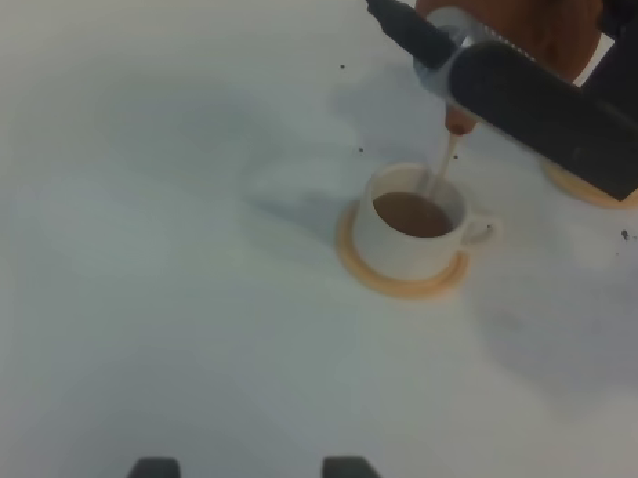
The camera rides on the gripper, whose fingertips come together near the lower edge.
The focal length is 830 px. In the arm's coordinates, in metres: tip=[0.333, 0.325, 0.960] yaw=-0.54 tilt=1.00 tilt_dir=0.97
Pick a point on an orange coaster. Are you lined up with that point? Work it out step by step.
Orange coaster: at (403, 288)
Going straight down, the gripper lands: below the image
Offset right in the image ≈ 0.115 m
Offset up in the image ≈ 0.202 m
Image right, in the arm's axes = (cos(yaw), sin(yaw)) = (cos(-0.54), sin(-0.54)) = (0.858, -0.514)
Image up, in the arm's axes = (-sin(yaw), cos(yaw)) = (0.514, 0.858)
Move = offset right × image right + offset up × image up = 0.115 × (0.858, -0.514) + 0.202 × (0.514, 0.858) = (0.202, 0.114) m
Goal = tip + move = (0.333, 0.325) + (0.202, 0.114) = (0.535, 0.439) m
Length of the move = √(0.202² + 0.114²) = 0.232 m
Lined up (within 0.02 m)? 0.232 ≥ 0.02, so no
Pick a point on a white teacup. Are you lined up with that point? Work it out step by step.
White teacup: at (414, 217)
Going straight down, the gripper lands: below the image
Offset right in the image ≈ 0.120 m
Offset up in the image ≈ 0.237 m
Image right, in the arm's axes = (cos(yaw), sin(yaw)) = (cos(-0.54), sin(-0.54)) = (0.858, -0.514)
Image up, in the arm's axes = (-sin(yaw), cos(yaw)) = (0.514, 0.858)
Move = offset right × image right + offset up × image up = 0.120 × (0.858, -0.514) + 0.237 × (0.514, 0.858) = (0.225, 0.142) m
Goal = tip + move = (0.333, 0.325) + (0.225, 0.142) = (0.558, 0.467) m
Length of the move = √(0.225² + 0.142²) = 0.266 m
Lined up (within 0.02 m)? 0.266 ≥ 0.02, so no
